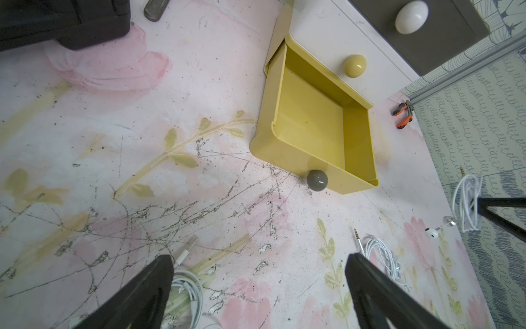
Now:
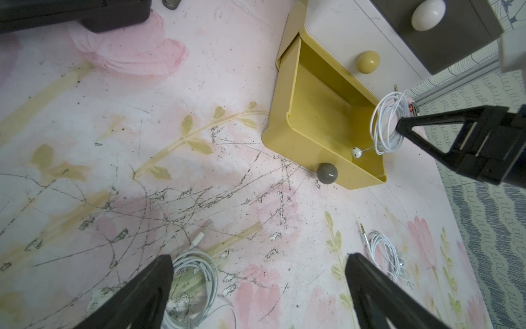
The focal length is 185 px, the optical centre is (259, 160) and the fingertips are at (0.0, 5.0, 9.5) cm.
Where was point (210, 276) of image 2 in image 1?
[195, 294]
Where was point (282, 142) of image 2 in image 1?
[269, 151]
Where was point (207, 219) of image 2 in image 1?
[193, 235]
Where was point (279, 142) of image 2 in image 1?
[266, 152]
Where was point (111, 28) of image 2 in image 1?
[90, 45]
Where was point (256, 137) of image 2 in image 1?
[244, 147]
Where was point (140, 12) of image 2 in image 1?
[119, 27]
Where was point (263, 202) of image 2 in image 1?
[252, 213]
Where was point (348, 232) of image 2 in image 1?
[341, 238]
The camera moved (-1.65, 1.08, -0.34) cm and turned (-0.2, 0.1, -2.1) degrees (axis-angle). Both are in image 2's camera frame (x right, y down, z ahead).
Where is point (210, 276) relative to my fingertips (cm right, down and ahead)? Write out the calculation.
Match in image 1: (195, 294)
Lens distortion: small
Corrected for the turn = (195, 294) rotated by (0.2, -0.1, 2.1) degrees = (190, 291)
Parallax in x = 190 - 210 = -20 px
Pixels from centre = 190 - 259 = -69 px
Depth = (focal length * move right - pixels from centre * move ahead) / parallax = (185 * (-1.65) - (-69) * (-0.34)) / (-20) = (-305.25 - 23.46) / (-20) = -328.71 / (-20) = 16.4 cm
Right of the camera ≈ -4.4 cm
Down from the camera ≈ 9.6 cm
Offset = (right, down, depth) - fingertips = (-4.4, 9.6, 16.4) - (0.0, 5.0, 9.5) = (-4.4, 4.6, 6.9) cm
Is that point where the fingertips would close? no
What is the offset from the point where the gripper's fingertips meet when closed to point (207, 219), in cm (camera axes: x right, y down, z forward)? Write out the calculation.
Match in image 1: (193, 235)
Lens distortion: small
Corrected for the turn = (193, 235) rotated by (0.2, -0.1, 2.1) degrees = (190, 232)
Parallax in x = 190 - 207 = -17 px
Pixels from centre = 190 - 259 = -69 px
Depth = (focal length * move right - pixels from centre * move ahead) / parallax = (185 * (-1.65) - (-69) * (-0.34)) / (-17) = (-305.25 - 23.46) / (-17) = -328.71 / (-17) = 19.3 cm
Right of the camera ≈ -5.4 cm
Down from the camera ≈ 5.8 cm
Offset = (right, down, depth) - fingertips = (-5.4, 5.8, 19.3) - (0.0, 5.0, 9.5) = (-5.4, 0.8, 9.8) cm
Is that point where the fingertips would close? no
